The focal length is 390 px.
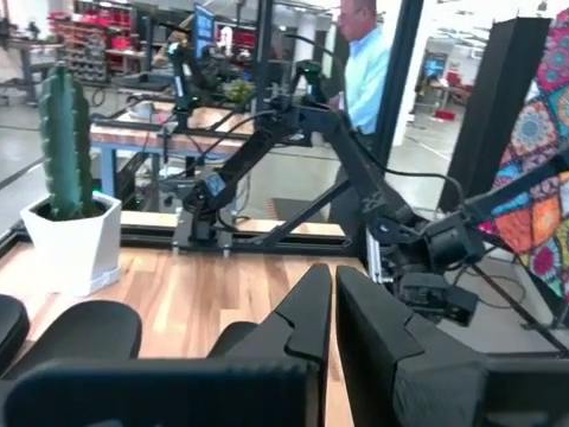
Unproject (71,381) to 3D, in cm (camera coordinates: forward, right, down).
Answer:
(3.4, -1.9, 1.5)

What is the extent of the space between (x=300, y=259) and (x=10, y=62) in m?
5.331

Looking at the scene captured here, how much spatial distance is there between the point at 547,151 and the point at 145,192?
2.656 m

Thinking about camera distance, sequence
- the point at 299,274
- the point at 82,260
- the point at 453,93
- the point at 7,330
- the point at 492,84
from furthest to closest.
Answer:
the point at 453,93 > the point at 492,84 > the point at 299,274 > the point at 82,260 > the point at 7,330

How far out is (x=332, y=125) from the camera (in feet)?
2.127

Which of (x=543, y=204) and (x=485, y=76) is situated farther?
(x=485, y=76)

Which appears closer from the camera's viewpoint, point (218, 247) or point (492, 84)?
point (218, 247)

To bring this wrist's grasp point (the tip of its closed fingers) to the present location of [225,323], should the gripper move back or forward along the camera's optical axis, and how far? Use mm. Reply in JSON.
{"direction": "forward", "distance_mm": 522}

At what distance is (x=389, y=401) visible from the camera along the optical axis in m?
0.060

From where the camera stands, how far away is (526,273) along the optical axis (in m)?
2.477

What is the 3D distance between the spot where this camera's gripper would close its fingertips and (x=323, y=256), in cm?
77.1

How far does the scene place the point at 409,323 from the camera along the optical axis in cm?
6.9

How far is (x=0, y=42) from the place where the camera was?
453.1 cm

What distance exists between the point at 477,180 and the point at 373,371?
3.199m

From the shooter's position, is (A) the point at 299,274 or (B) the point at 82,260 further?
(A) the point at 299,274

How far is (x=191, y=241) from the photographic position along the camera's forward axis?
0.827 meters

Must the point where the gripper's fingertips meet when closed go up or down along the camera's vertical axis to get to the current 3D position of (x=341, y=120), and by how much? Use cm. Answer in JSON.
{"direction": "up", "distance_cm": 17.6}

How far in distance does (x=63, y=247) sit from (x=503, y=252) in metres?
2.993

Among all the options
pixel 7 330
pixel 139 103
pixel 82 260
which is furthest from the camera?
pixel 139 103

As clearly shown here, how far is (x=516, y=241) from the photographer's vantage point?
262.0 cm

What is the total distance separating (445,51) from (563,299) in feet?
10.867

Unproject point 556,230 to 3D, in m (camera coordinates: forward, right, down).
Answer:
(2.218, 1.642, 0.104)

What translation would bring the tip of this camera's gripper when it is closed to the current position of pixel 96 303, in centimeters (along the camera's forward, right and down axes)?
(26.3, -19.4, 6.5)

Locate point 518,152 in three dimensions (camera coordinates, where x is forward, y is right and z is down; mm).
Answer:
(2655, 1677, -438)

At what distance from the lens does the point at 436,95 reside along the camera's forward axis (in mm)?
4561

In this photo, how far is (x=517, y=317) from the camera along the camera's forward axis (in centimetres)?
219.5

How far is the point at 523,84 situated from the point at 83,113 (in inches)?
115.32
